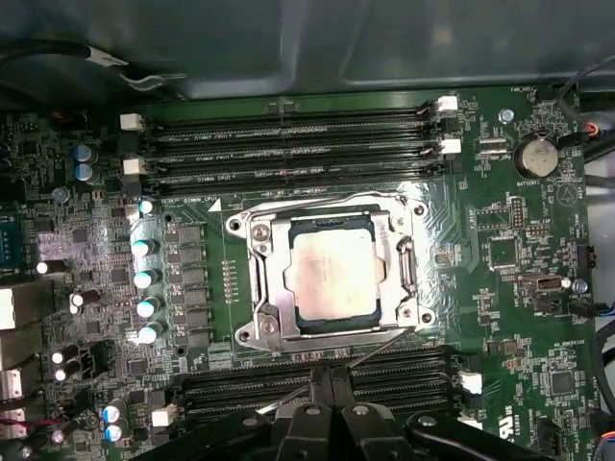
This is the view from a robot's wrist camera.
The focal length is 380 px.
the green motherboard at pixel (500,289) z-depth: 204 mm
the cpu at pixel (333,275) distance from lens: 188 mm
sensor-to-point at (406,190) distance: 198 mm
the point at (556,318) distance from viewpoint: 208 mm
